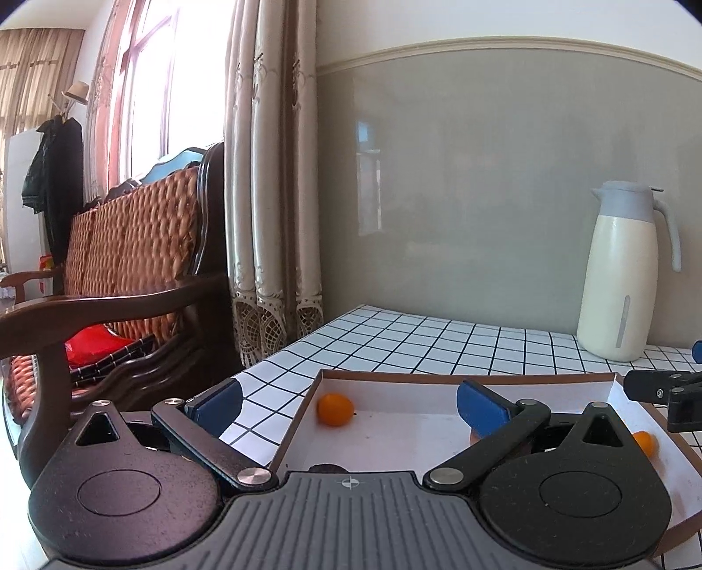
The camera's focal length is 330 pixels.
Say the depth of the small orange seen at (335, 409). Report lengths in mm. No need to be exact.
~289 millimetres
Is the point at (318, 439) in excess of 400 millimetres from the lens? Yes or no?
no
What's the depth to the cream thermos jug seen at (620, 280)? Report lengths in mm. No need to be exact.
~353 millimetres
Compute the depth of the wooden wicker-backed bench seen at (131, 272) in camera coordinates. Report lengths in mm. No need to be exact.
~857 millimetres
